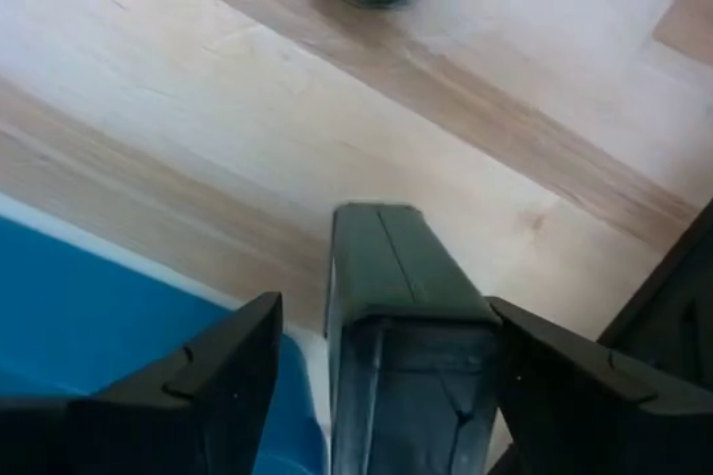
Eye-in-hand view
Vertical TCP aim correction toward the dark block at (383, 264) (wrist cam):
up
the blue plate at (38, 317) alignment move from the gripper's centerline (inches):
left by 3.7 and down by 0.2
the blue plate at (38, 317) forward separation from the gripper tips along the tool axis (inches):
0.3
